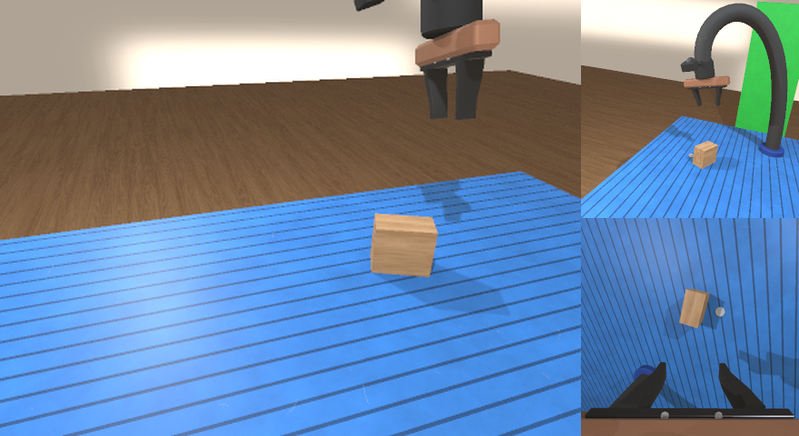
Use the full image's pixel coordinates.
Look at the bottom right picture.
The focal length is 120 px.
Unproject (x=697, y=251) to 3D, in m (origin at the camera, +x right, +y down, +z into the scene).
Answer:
(0.017, -0.163, 0.259)

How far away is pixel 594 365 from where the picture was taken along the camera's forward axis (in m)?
0.48

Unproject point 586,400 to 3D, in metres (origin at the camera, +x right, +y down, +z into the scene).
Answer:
(-0.461, 0.327, 0.571)

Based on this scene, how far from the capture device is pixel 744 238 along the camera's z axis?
22.7 cm

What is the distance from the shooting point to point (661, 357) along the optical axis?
1.237ft

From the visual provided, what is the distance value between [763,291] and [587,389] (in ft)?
2.44

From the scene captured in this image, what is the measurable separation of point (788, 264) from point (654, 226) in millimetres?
289

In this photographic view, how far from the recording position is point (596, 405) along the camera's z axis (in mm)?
564

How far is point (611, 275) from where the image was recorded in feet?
1.11

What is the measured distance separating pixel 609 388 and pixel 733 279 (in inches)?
23.32

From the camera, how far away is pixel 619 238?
299 millimetres

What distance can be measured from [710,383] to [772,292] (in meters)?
0.29

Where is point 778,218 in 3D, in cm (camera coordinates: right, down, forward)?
(15.9, -19.3, 20.5)

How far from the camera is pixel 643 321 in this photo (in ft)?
1.16

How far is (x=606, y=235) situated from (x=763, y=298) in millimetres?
399

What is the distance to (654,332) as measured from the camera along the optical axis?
355mm

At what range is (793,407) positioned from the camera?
0.30 meters
